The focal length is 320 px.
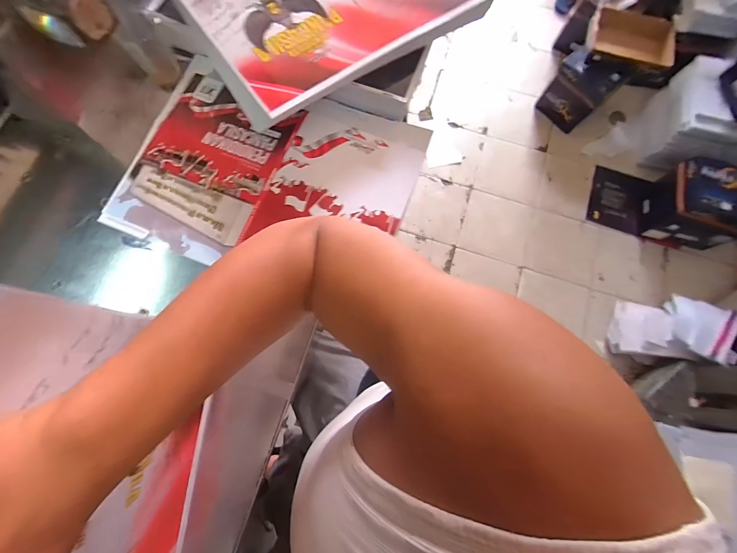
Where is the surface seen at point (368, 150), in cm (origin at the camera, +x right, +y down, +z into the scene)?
(0.0, -20.8, 53.4)

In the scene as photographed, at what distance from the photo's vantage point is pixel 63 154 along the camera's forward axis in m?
0.67

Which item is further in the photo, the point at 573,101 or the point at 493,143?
the point at 493,143

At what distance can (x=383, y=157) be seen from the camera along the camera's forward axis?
0.54m

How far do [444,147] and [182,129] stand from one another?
3.747 feet

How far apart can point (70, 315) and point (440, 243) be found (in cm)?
124.0

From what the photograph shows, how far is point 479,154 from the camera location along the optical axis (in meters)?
1.40

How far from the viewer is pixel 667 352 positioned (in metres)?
1.03

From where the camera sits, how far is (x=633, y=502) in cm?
13.2

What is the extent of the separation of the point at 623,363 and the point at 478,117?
3.709ft

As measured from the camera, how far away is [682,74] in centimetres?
128.2

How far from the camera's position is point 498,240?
4.440 feet

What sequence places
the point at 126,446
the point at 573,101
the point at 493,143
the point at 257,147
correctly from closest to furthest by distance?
1. the point at 126,446
2. the point at 257,147
3. the point at 573,101
4. the point at 493,143

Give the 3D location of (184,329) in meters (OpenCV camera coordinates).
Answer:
(-0.124, 0.036, 0.218)

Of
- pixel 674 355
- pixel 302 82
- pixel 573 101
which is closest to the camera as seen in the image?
pixel 302 82

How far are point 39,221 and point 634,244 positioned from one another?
1.79 m

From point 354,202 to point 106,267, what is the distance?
38.7 cm

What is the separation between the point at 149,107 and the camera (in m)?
0.59

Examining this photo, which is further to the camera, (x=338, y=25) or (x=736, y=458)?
(x=736, y=458)

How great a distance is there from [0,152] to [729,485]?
160.8 cm

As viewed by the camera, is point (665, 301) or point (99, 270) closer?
point (99, 270)

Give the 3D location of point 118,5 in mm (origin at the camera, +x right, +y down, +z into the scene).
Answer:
(-358, -388, 462)

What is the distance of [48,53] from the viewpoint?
1.405 feet
